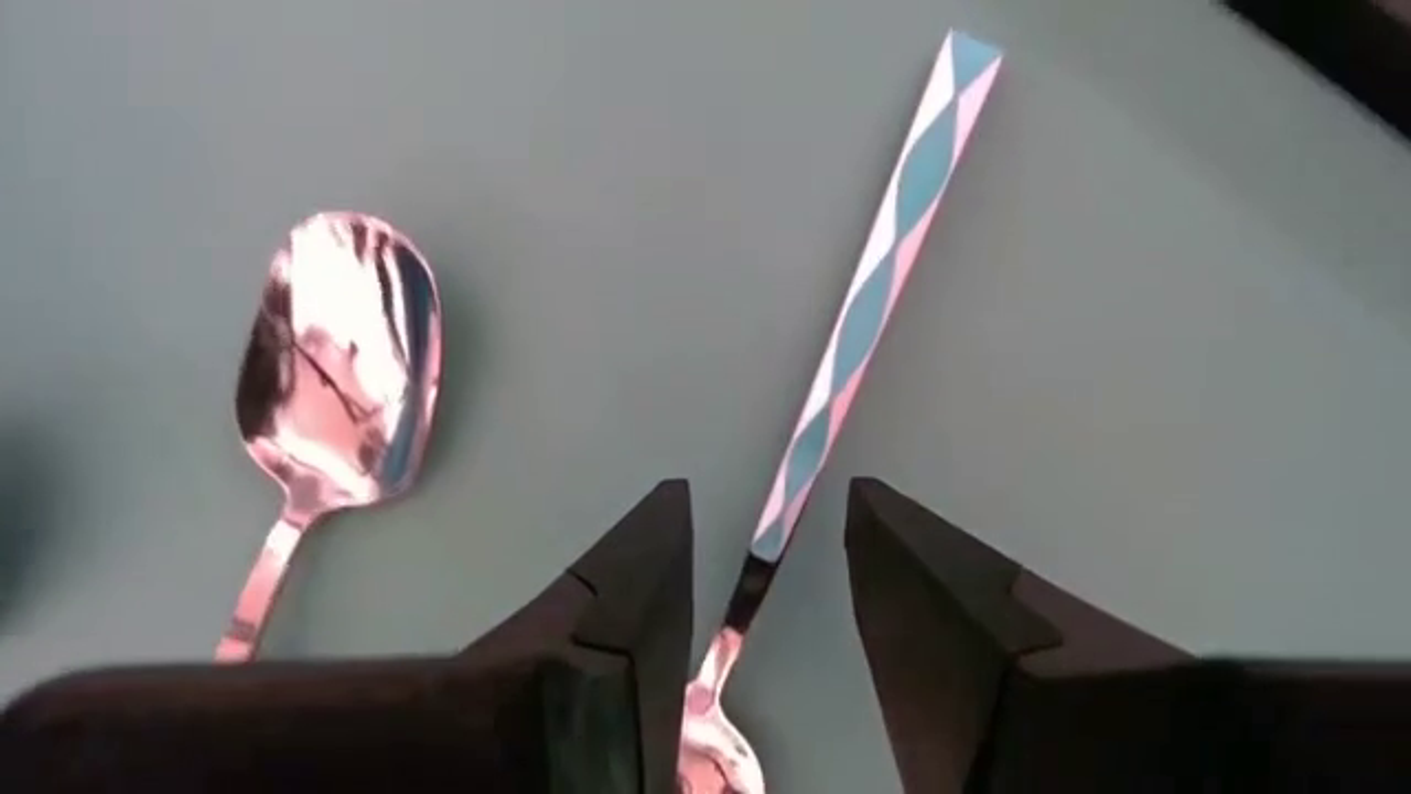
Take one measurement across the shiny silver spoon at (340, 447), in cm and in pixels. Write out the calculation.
Physical size ≈ 3.1 cm
Endpoints: (238, 427), (418, 463)
Size in pixels = √((418 − 238)² + (463 − 427)²) = 184 px
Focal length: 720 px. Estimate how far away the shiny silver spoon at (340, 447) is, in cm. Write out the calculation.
Distance from the camera = focal length × physical size / size in pixels = 720 × 3.1 / 184 = 12.1 cm
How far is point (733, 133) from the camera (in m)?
0.136
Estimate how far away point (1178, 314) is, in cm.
13.0
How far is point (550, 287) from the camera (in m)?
0.135
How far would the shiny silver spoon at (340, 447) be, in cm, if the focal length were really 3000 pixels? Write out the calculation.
Distance from the camera = focal length × physical size / size in pixels = 3000 × 3.1 / 184 = 50.5 cm
